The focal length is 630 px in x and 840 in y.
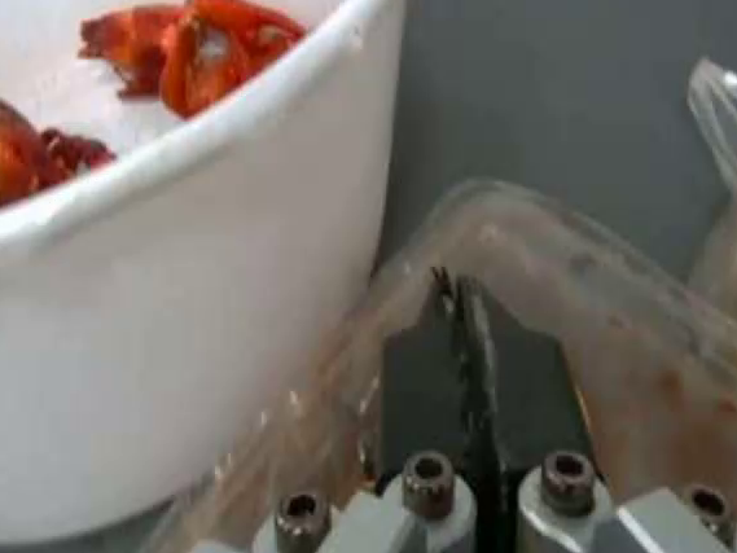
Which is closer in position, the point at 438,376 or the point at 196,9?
the point at 438,376

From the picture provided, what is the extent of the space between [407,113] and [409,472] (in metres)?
0.178

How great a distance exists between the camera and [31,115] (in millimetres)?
265

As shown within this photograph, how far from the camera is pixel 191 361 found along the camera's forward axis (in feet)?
0.477

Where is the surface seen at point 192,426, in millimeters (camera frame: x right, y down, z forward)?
(-44, 28, 160)

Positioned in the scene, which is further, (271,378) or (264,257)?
(271,378)

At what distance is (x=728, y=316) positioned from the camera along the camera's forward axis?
0.172 metres

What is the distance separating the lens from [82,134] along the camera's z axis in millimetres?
258

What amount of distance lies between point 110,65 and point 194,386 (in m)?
0.160

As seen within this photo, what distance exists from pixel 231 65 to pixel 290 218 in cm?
10.9

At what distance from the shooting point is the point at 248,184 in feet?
0.410

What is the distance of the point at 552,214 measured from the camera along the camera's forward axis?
0.698 ft

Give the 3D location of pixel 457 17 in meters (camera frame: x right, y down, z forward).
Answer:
(0.041, -0.088, 0.288)

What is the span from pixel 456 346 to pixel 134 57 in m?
0.187

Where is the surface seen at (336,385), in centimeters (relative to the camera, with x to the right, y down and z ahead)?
(-0.9, 2.3, 18.2)

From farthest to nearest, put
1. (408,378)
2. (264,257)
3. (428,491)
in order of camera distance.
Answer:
(264,257) → (408,378) → (428,491)

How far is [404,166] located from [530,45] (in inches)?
3.06

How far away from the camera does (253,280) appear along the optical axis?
143mm

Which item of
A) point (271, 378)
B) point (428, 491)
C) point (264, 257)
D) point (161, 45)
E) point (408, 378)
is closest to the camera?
point (428, 491)

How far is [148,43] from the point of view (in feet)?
0.834

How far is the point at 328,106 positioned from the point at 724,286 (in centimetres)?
12.2

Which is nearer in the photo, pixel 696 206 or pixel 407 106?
pixel 696 206

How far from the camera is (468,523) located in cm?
8.6
